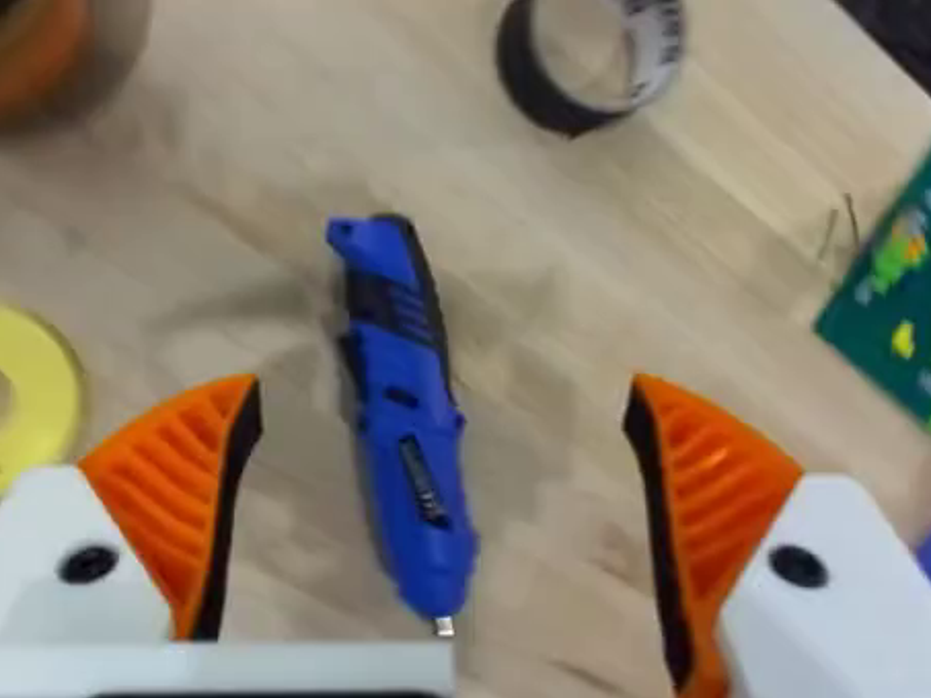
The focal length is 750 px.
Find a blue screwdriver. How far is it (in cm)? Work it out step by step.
Position in the image: (395, 341)
Edges: (359, 433), (460, 415)
Size in pixels = √((460 - 359)² + (433 - 415)²) = 103 px
Actual size ≈ 5.1 cm
Depth = focal length × actual size / size in pixels = 750 × 5.1 / 103 = 37.1 cm
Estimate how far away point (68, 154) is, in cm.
35.3
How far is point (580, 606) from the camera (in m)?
0.441
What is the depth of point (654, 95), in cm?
37.1
